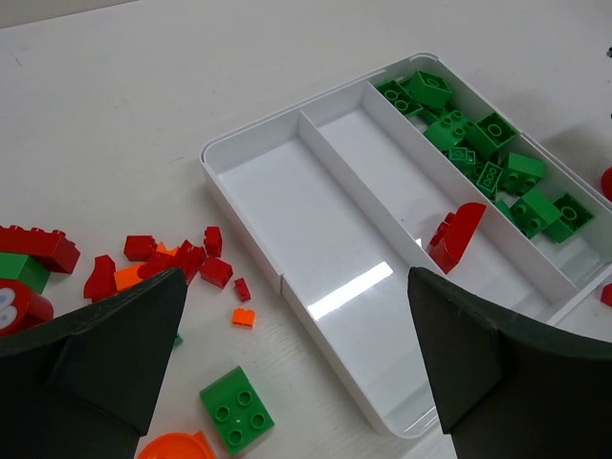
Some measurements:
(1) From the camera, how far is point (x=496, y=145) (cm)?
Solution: About 34.0 cm
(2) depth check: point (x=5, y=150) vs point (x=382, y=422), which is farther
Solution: Point (x=5, y=150)
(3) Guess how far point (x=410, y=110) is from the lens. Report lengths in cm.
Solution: About 38.1 cm
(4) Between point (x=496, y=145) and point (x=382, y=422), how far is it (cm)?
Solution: About 25.9 cm
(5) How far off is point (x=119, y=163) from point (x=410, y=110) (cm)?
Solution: About 28.9 cm
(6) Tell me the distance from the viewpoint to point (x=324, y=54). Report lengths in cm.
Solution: About 44.8 cm
